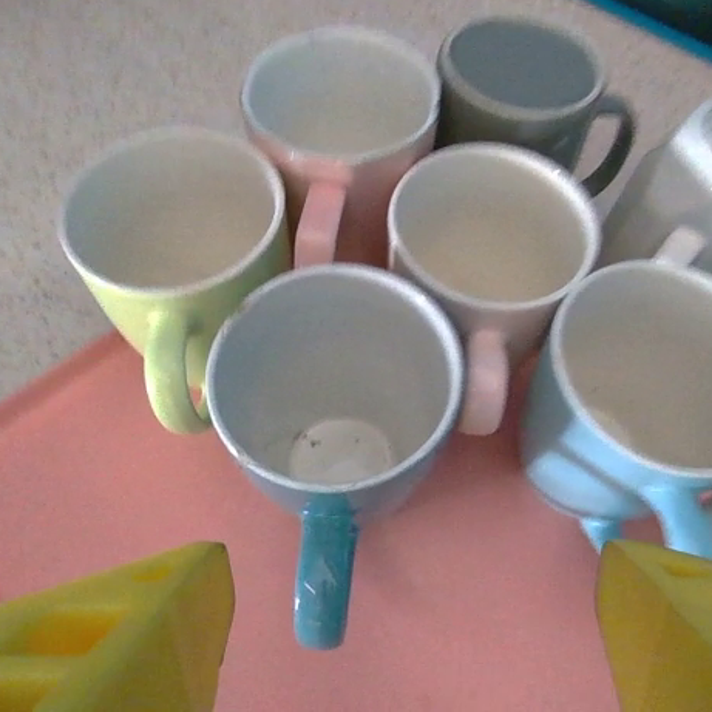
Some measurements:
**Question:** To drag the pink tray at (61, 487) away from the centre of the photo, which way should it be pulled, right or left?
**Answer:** Left.

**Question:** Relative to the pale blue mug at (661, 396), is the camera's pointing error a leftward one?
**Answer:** Yes.

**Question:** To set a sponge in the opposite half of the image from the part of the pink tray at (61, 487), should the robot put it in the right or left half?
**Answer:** Right.

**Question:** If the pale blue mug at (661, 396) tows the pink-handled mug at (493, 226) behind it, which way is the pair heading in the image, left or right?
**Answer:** Right.

